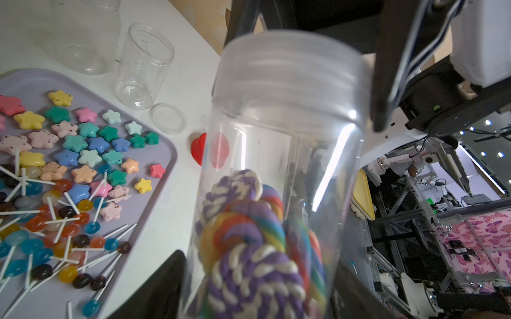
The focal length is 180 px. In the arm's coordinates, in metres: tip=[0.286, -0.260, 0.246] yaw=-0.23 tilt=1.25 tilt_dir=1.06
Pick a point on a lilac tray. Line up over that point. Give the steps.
Lilac tray: at (56, 290)
Going straight down, the gripper lands at: (142, 290)
Error right in the image ≈ -0.082 m
Error up in the image ≈ -0.004 m
Image right, in the arm's axes = (cos(yaw), sin(yaw)) = (cos(-0.23), sin(-0.23)) = (0.974, -0.228)
Image up, in the arm's axes = (-sin(yaw), cos(yaw)) = (0.228, 0.974)
Move = error right × image right + error up × image up = -0.082 × (0.974, -0.228) + (-0.004) × (0.228, 0.974) = (-0.081, 0.015) m
Target = tip + move = (0.286, -0.260) + (-0.081, 0.015) = (0.205, -0.245) m
Distance to move = √((-0.081)² + 0.015²) = 0.082 m
Lined up before the move (within 0.02 m)? 0.082 ≥ 0.02, so no
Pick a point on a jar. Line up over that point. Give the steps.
Jar: at (86, 30)
Going straight down, the gripper lands at: (142, 290)
Error right in the image ≈ -0.192 m
Error up in the image ≈ 0.267 m
Image right, in the arm's axes = (cos(yaw), sin(yaw)) = (cos(-0.23), sin(-0.23)) = (0.974, -0.228)
Image up, in the arm's axes = (-sin(yaw), cos(yaw)) = (0.228, 0.974)
Move = error right × image right + error up × image up = -0.192 × (0.974, -0.228) + 0.267 × (0.228, 0.974) = (-0.126, 0.304) m
Target = tip + move = (0.286, -0.260) + (-0.126, 0.304) = (0.160, 0.044) m
Distance to move = √((-0.126)² + 0.304²) = 0.329 m
Lined up before the move (within 0.02 m)? 0.329 ≥ 0.02, so no
